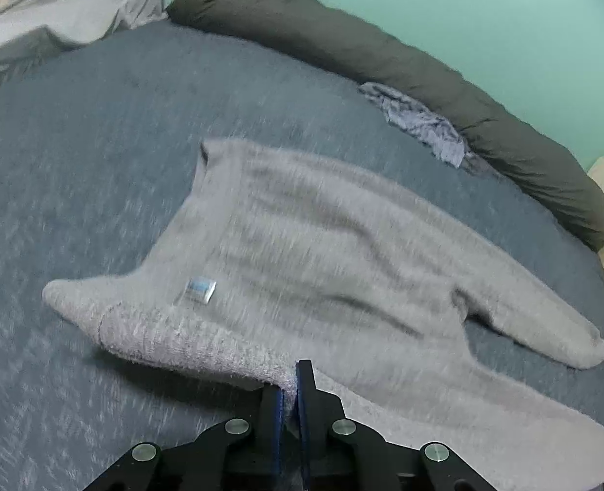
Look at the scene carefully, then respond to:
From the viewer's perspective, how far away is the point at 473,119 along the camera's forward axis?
76.3 cm

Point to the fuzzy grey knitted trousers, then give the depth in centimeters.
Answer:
(336,266), 23.6 centimeters

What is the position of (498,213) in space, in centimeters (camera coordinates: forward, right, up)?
(59.9, 46.2, 9.1)

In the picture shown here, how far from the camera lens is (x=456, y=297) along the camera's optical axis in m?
0.29

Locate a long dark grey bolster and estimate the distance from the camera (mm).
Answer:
(409,71), 731 mm

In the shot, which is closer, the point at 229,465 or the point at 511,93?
the point at 229,465

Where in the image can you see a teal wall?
[482,12]

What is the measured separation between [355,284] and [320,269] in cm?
3.3

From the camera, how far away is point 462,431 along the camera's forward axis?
0.700ft

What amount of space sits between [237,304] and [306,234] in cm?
9.5

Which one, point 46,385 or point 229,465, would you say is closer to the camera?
point 229,465

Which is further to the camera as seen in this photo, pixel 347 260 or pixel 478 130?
pixel 478 130

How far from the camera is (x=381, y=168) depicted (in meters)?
0.47

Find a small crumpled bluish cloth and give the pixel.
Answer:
[424, 120]

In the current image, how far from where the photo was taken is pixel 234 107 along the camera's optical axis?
439 mm

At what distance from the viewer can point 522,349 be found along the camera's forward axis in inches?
13.29

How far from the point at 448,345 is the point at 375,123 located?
19.56 inches

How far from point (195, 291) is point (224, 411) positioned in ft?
0.28

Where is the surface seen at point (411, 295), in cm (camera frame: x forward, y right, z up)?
(27.4, 10.6, -4.6)

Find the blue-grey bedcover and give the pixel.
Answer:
(18,198)

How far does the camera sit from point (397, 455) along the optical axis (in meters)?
0.06

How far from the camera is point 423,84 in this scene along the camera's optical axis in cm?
73.8
